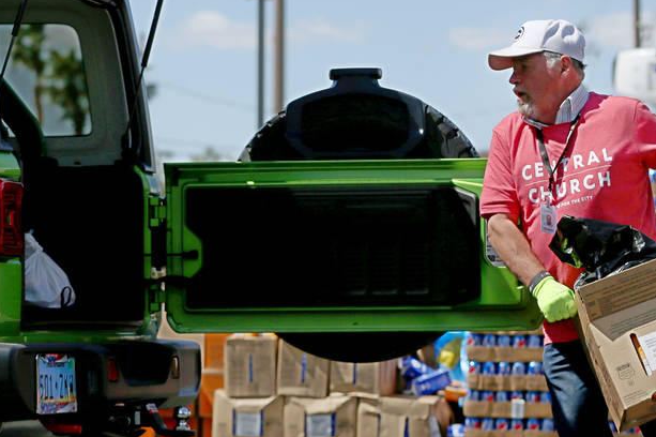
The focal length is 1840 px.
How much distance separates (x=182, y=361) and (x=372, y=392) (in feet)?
13.7

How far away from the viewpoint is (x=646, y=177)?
6.38 meters

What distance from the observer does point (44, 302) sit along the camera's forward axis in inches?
247

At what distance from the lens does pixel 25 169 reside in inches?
268

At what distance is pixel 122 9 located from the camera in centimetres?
721

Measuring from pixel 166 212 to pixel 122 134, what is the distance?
25.8 inches

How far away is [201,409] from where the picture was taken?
11588 mm

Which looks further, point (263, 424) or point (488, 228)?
point (263, 424)

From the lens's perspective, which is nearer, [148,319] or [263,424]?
[148,319]

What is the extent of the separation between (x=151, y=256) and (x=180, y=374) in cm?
44

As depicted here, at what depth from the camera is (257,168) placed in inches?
258

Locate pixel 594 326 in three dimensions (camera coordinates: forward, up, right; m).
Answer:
(5.98, -0.35, 0.86)

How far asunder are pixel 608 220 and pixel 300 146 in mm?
1270

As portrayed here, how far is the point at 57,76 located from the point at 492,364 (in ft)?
13.5

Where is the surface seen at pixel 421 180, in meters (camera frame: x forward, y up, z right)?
(6.53, 0.13, 0.33)

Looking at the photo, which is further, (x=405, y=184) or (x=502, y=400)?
(x=502, y=400)

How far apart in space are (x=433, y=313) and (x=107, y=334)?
3.80 feet

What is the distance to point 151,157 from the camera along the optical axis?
715 cm

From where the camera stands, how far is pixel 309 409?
10.8 meters

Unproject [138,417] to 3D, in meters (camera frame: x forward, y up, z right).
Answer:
(6.43, -0.70, -0.66)

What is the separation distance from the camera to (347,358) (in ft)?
22.5
